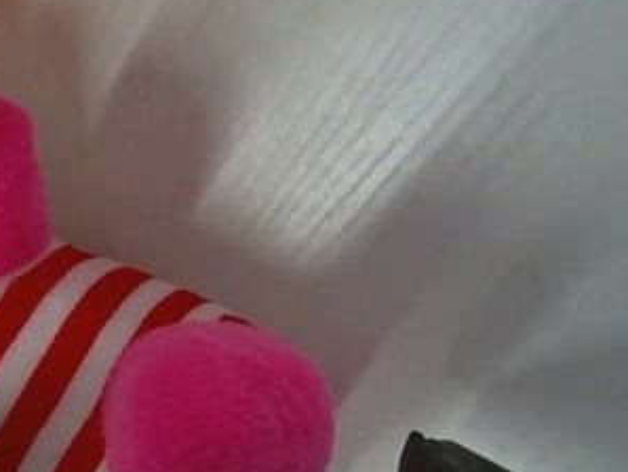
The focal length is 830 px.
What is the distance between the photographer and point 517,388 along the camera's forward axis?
0.167 metres

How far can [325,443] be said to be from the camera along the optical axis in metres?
0.135

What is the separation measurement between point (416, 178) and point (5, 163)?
0.078 meters

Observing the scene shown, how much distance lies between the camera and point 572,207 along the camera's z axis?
0.523 ft

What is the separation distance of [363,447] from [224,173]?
0.066 meters

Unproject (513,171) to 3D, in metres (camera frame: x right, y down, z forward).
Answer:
(0.035, -0.011, 0.162)

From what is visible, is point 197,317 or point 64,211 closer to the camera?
point 197,317

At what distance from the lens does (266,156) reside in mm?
178

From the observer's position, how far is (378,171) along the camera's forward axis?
170 millimetres

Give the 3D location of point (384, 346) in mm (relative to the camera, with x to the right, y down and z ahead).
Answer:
(14, 23, 174)

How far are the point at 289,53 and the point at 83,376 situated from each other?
77 mm

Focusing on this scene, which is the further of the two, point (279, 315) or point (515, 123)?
point (279, 315)

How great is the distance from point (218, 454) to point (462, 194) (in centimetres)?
7.2

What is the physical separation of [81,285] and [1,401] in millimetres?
25

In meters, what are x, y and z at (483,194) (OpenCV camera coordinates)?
(0.031, -0.007, 0.164)

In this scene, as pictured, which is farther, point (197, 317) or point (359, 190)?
point (359, 190)

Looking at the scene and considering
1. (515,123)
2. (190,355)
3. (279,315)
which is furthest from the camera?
(279,315)

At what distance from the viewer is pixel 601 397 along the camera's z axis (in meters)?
0.162

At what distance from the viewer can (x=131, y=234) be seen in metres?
0.191

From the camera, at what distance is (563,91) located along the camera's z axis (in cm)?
15.8

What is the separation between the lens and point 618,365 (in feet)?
0.526

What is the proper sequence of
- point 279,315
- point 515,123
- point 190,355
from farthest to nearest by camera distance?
point 279,315
point 515,123
point 190,355
